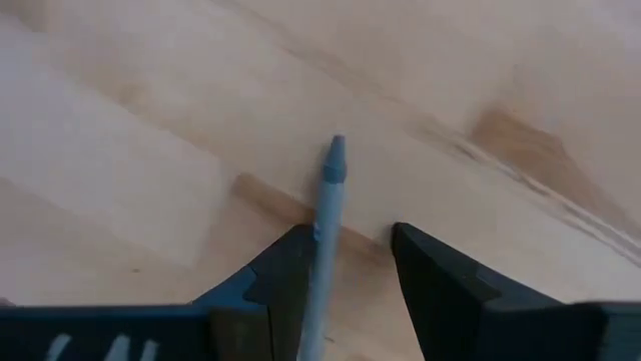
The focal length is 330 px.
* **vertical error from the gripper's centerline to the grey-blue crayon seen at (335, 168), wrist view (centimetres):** 2.5 up
